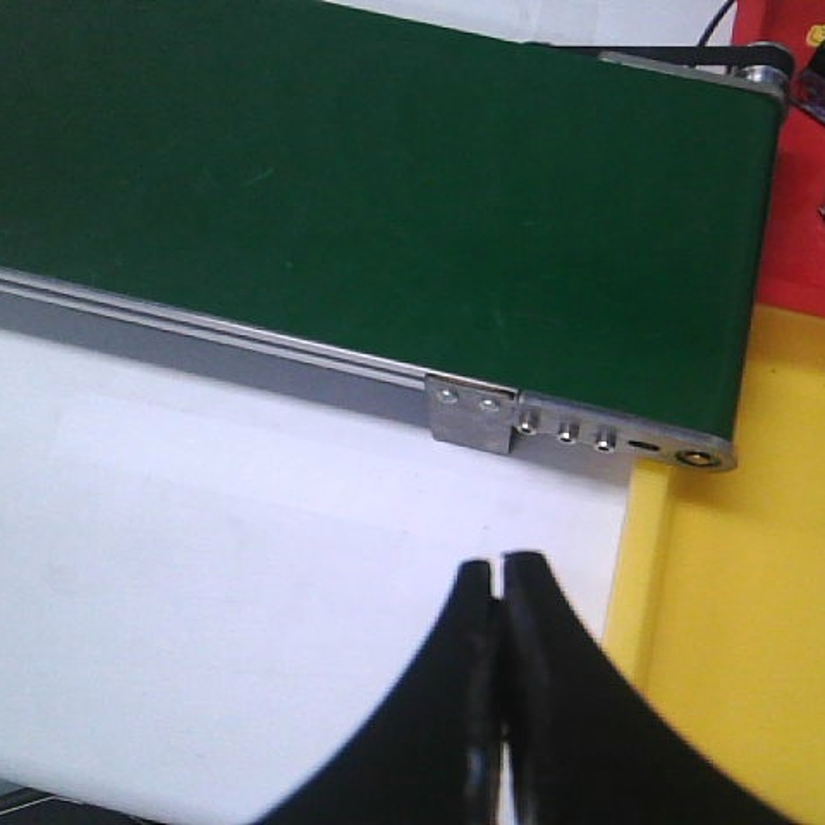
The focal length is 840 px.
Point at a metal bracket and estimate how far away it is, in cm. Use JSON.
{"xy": [471, 413], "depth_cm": 31.4}
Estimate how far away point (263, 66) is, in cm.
34.0
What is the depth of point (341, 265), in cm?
30.9
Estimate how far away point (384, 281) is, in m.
0.307
